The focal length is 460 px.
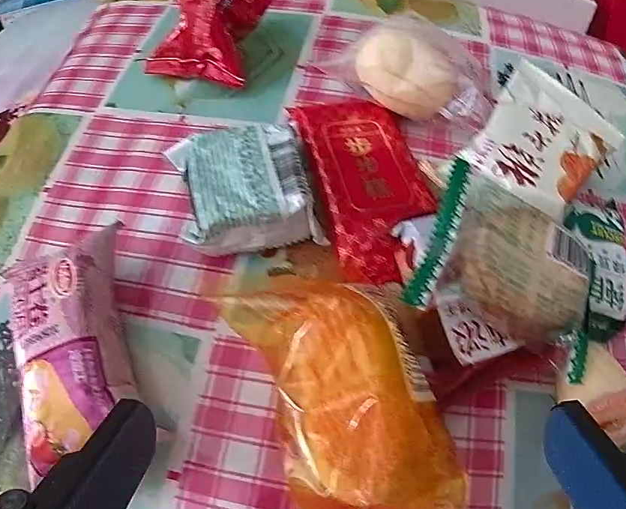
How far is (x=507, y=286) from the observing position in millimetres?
151

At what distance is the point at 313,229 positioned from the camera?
204mm

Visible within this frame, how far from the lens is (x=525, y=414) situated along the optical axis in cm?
17.2

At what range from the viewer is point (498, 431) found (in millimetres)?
169

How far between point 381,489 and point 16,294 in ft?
0.530

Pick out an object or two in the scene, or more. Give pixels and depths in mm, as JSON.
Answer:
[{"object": "orange packet", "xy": [356, 401], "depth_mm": 130}, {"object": "jelly cup", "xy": [608, 402], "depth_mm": 138}, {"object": "purple packet", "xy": [68, 334], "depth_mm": 151}, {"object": "red candy bag", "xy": [210, 30], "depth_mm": 252}, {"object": "red packet", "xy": [364, 184], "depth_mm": 226}, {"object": "cracker pack", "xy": [521, 267], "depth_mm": 157}]

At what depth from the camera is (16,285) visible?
0.556 feet

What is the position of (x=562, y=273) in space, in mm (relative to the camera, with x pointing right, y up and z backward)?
(96, -7, -160)

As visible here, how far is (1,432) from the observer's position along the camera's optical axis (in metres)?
0.164

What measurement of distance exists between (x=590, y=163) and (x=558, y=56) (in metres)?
0.175

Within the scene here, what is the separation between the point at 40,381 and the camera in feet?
0.468

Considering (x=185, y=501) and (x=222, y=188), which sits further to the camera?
(x=222, y=188)

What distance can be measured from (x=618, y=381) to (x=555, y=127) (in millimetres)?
122

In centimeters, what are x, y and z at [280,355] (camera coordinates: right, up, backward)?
(-1.1, -3.3, -14.7)

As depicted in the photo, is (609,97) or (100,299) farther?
(609,97)

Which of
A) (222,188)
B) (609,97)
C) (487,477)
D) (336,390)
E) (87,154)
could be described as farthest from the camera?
(609,97)

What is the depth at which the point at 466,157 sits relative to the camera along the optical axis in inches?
7.82

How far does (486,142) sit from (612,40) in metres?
0.360
